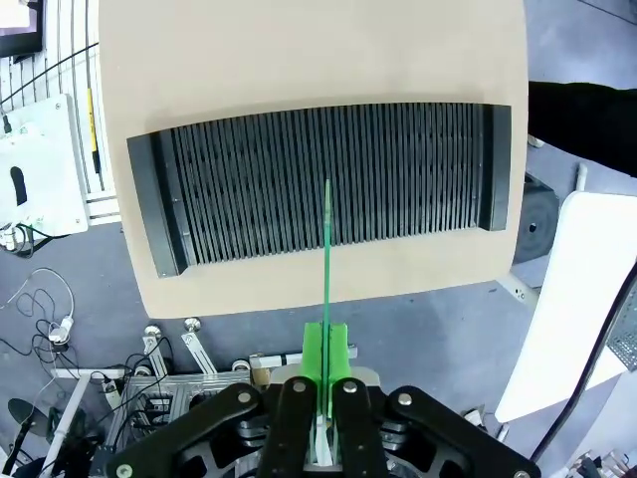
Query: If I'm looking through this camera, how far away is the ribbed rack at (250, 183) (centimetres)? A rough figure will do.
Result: Roughly 42cm
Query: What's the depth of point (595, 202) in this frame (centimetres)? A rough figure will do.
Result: Roughly 55cm
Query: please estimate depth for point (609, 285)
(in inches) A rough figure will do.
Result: Roughly 26in
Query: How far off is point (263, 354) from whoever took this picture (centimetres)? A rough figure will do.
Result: Roughly 165cm
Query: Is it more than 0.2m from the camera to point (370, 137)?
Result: Yes
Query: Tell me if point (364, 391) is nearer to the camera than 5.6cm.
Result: No
